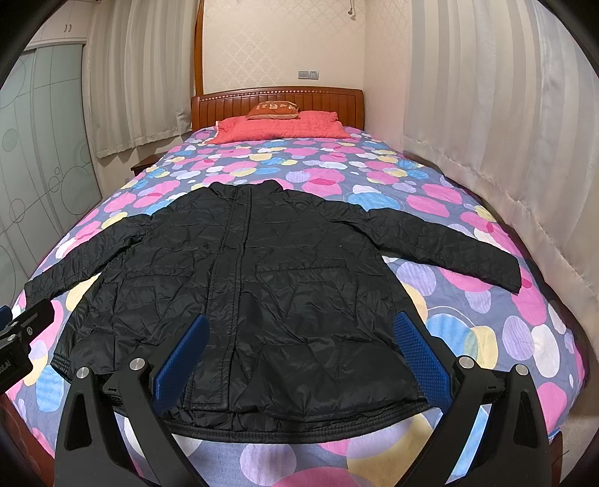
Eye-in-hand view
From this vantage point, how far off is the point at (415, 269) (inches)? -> Somewhere near 14.8 inches.
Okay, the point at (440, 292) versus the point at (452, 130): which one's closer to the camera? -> That would be the point at (440, 292).
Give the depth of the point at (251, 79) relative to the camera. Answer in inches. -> Somewhere near 58.1 inches.
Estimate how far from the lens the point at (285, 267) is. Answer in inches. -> About 13.4 inches.
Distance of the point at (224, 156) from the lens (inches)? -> The point at (224, 156) sits about 40.5 inches away.
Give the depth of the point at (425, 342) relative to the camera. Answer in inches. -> 3.1 inches or so.
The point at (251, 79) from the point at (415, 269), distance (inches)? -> approx 75.7 inches
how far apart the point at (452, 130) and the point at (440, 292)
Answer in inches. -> Best guess: 27.3 inches.
